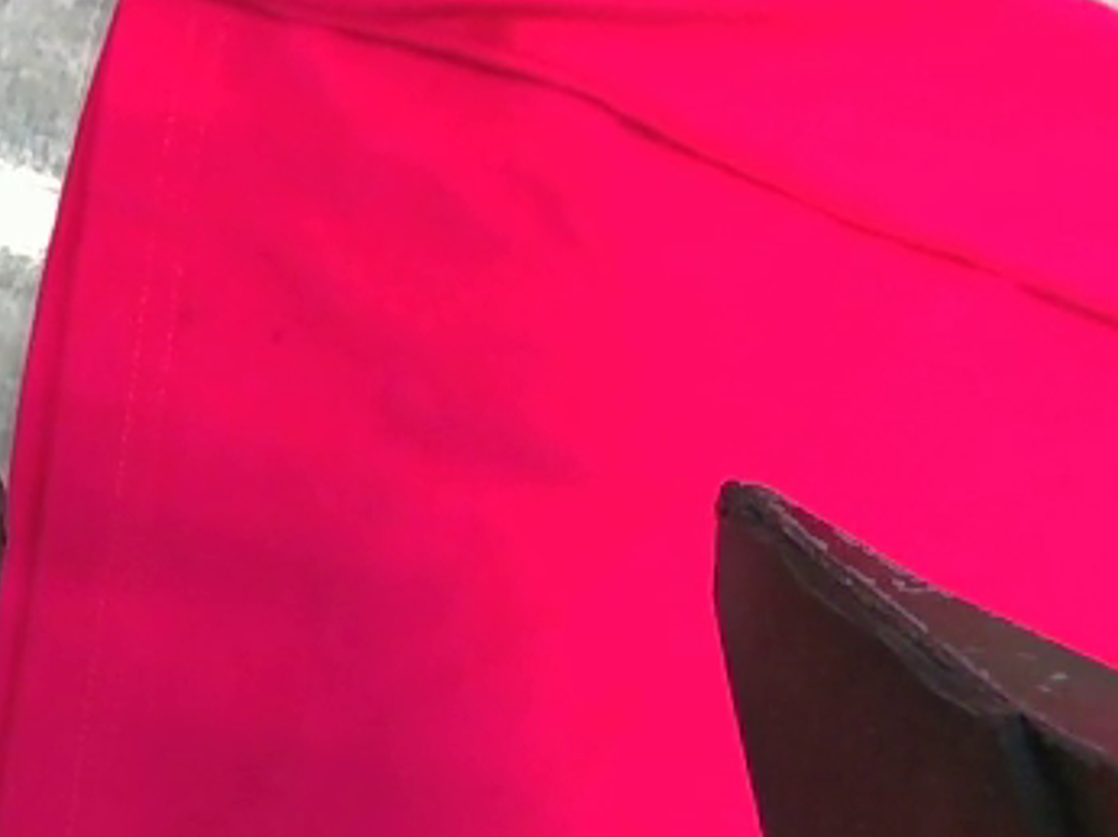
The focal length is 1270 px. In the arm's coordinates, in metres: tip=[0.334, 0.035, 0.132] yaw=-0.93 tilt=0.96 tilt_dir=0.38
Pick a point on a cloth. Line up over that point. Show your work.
Cloth: at (550, 176)
Where the gripper would land: (180, 456)
Offset right in the image ≈ 0.080 m
Offset up in the image ≈ 0.062 m
Image right, in the arm's axes = (cos(yaw), sin(yaw)) = (cos(-0.93), sin(-0.93)) = (0.598, -0.802)
Image up, in the arm's axes = (-sin(yaw), cos(yaw)) = (0.802, 0.598)
Move = offset right × image right + offset up × image up = 0.080 × (0.598, -0.802) + 0.062 × (0.802, 0.598) = (0.098, -0.027) m
Goal = tip + move = (0.334, 0.035) + (0.098, -0.027) = (0.432, 0.008) m
Length of the move = √(0.098² + (-0.027)²) = 0.102 m
Lined up before the move (within 0.02 m)? 0.102 ≥ 0.02, so no
